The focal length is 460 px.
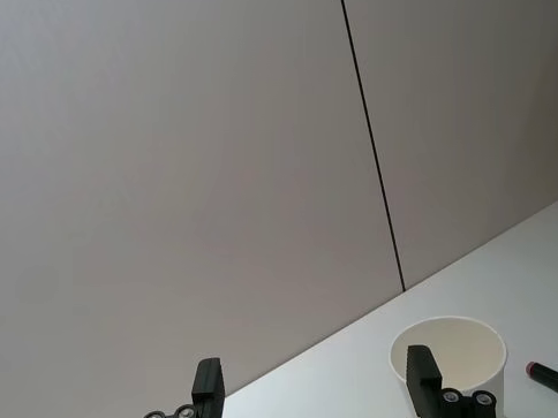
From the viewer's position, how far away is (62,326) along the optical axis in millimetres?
447

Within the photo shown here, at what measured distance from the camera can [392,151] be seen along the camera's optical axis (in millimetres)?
589

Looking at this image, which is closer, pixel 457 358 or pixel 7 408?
pixel 457 358

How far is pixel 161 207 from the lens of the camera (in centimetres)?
47.1

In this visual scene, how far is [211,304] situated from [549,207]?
584mm

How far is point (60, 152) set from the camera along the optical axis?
42.0 cm

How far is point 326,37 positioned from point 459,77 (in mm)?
215

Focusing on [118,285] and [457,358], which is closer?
[457,358]

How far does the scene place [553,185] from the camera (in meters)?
0.75

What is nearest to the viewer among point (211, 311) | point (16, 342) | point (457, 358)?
point (457, 358)

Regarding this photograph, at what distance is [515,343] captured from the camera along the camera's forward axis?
48.1 centimetres

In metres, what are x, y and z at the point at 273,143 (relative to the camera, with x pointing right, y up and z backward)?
(-0.006, 0.074, -0.514)

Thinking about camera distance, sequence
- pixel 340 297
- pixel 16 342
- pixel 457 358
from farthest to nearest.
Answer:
pixel 340 297, pixel 16 342, pixel 457 358

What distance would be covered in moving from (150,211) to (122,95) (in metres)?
0.12

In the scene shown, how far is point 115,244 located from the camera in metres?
0.46

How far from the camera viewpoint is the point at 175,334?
0.50m

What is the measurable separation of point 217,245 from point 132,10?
24.8 centimetres

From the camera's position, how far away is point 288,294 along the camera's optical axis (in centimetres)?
55.8

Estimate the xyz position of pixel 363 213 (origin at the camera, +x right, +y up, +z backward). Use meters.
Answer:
(0.110, -0.006, -0.586)

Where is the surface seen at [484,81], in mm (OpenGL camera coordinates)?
(292, 182, -635)

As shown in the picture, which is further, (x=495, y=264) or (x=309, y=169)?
(x=495, y=264)

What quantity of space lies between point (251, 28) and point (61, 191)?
251 millimetres

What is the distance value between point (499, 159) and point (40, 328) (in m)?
0.64
